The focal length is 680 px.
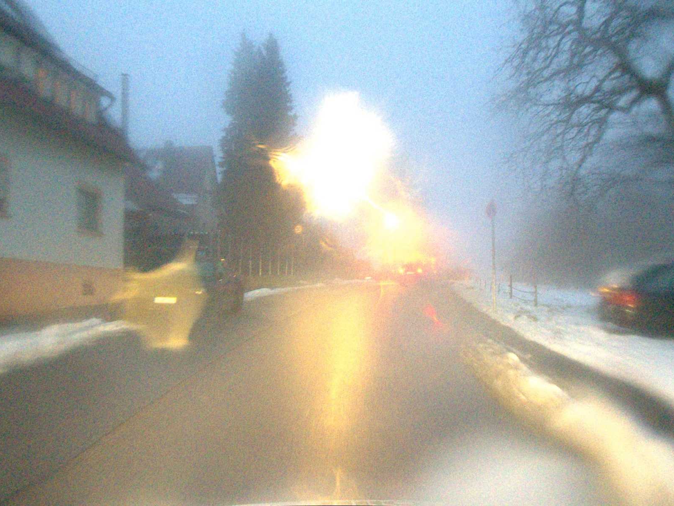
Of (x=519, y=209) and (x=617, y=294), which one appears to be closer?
(x=617, y=294)

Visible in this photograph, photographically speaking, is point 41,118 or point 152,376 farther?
point 41,118

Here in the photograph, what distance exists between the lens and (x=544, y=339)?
11190mm

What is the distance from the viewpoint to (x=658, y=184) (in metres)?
18.0

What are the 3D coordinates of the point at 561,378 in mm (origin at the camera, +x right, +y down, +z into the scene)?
(2613, 1390, 7925)

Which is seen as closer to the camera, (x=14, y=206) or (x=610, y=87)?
(x=610, y=87)

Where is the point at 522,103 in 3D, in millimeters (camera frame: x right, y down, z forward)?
(3358, -2578, 12330)

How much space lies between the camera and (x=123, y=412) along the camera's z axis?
657 centimetres

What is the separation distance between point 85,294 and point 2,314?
394cm

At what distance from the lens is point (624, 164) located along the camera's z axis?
17378 millimetres

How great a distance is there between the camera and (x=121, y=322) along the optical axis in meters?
14.0

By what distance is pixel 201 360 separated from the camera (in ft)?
32.3

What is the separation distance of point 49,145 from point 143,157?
4737mm

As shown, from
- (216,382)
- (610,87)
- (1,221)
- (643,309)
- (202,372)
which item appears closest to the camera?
(216,382)

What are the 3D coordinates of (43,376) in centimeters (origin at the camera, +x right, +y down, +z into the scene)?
(-370, 149, 858)

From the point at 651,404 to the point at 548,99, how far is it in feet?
30.5

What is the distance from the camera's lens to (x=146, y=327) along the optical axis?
1427 centimetres

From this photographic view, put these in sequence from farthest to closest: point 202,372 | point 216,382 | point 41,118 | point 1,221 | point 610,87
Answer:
1. point 41,118
2. point 1,221
3. point 610,87
4. point 202,372
5. point 216,382

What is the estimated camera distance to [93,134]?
19.1 m

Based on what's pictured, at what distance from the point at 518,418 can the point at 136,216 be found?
20.8m

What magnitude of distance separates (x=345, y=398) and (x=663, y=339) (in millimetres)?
5540

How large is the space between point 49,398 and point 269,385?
2.39m

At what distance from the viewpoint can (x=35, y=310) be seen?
54.8 feet
